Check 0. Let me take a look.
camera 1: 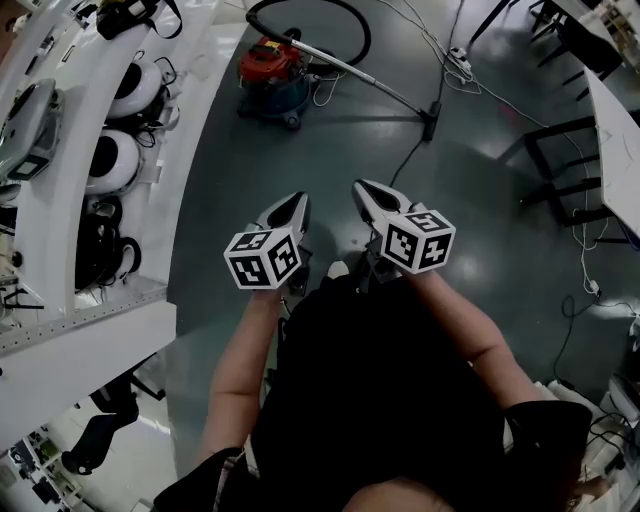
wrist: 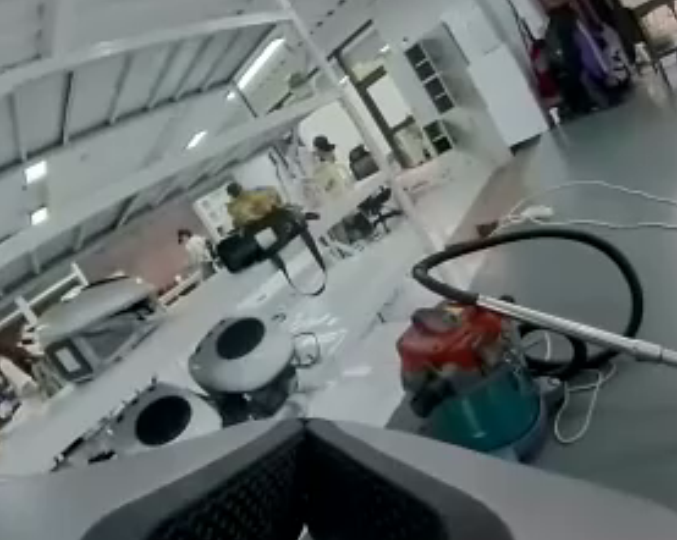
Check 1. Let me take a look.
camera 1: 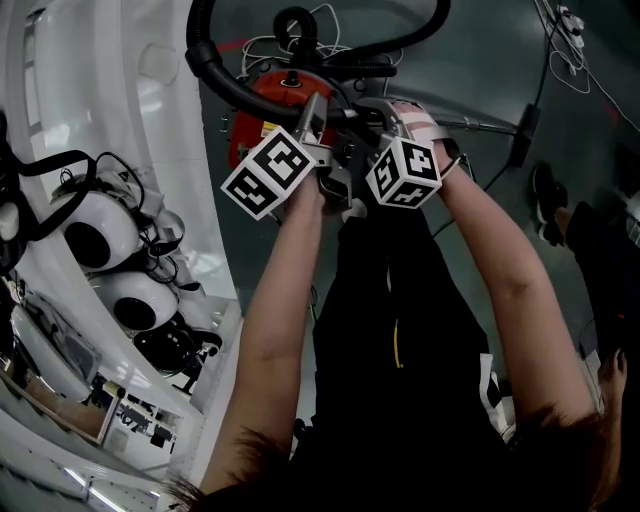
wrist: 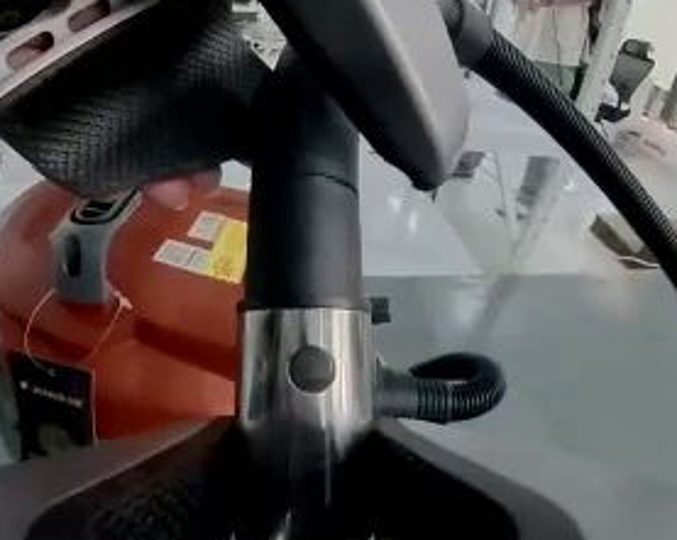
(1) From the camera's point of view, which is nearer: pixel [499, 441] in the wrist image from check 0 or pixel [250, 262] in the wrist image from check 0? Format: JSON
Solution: {"result": "pixel [499, 441] in the wrist image from check 0"}
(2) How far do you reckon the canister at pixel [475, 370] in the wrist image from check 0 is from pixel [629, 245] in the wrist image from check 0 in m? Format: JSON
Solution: {"result_m": 1.09}
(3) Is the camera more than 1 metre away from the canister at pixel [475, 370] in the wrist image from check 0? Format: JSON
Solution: {"result": false}
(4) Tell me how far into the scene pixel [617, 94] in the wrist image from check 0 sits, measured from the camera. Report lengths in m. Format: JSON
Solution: {"result_m": 2.96}
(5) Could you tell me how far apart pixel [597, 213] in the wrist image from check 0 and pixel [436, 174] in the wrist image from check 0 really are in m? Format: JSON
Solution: {"result_m": 3.19}
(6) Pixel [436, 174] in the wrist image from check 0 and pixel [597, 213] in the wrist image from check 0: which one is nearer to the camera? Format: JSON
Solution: {"result": "pixel [597, 213] in the wrist image from check 0"}
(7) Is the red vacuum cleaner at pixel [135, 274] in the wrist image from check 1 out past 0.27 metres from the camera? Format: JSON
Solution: {"result": false}
